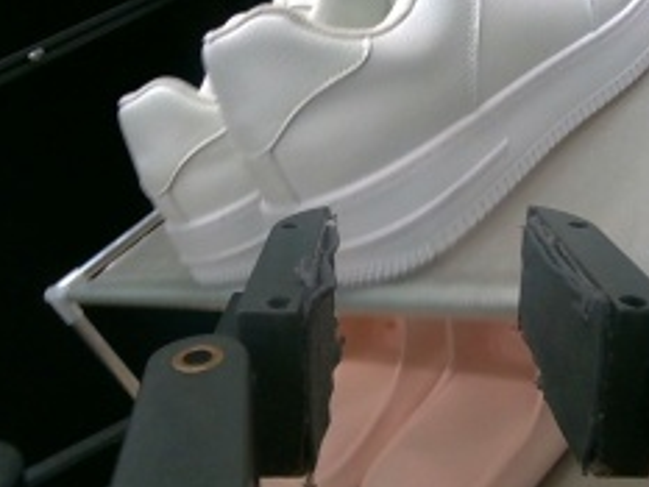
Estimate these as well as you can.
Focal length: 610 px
Relative to the camera, is the pink shoes seen at (444, 418) farther off than the spot at pixel (135, 76)?
1. No
2. Yes
-> 1.
Relative to the camera, is the spot at pixel (433, 360) farther off than the spot at pixel (385, 288)?
1. No
2. Yes
-> 2.
Relative to the camera, is the spot at pixel (577, 307) farther off than the spot at pixel (366, 73)?
1. No
2. Yes
-> 1.
Relative to the camera, is the spot at pixel (497, 112) farther off than the spot at pixel (199, 374)?
1. No
2. Yes
-> 2.
If you measured straight from the spot at pixel (199, 374) to the pink shoes seen at (444, 418) with a ruler, what would you get?
1. 13 centimetres
2. 49 centimetres
3. 32 centimetres
4. 21 centimetres
-> 3.
